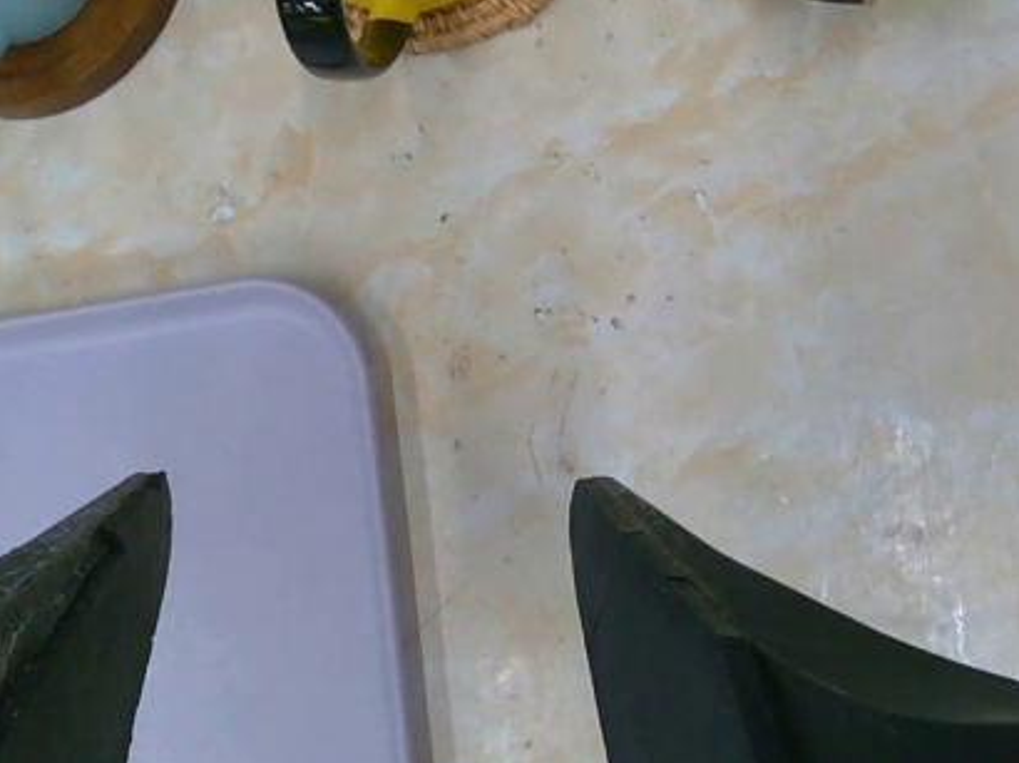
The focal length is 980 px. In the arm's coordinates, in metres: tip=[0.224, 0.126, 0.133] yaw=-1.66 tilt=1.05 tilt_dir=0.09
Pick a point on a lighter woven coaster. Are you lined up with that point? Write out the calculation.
Lighter woven coaster: at (508, 6)
Going straight down, the gripper lands at: (504, 504)
Gap right in the picture ≈ 0.005 m
Gap up in the picture ≈ 0.137 m
Picture right, in the arm's axes = (cos(yaw), sin(yaw)) = (cos(-1.66), sin(-1.66)) = (-0.089, -0.996)
Picture up, in the arm's axes = (-sin(yaw), cos(yaw)) = (0.996, -0.089)
Move = gap right × picture right + gap up × picture up = 0.005 × (-0.089, -0.996) + 0.137 × (0.996, -0.089) = (0.136, -0.017) m
Goal = tip + move = (0.224, 0.126) + (0.136, -0.017) = (0.360, 0.109) m
Distance to move = √(0.136² + (-0.017)²) = 0.137 m
Lined up (within 0.02 m)? 0.137 ≥ 0.02, so no
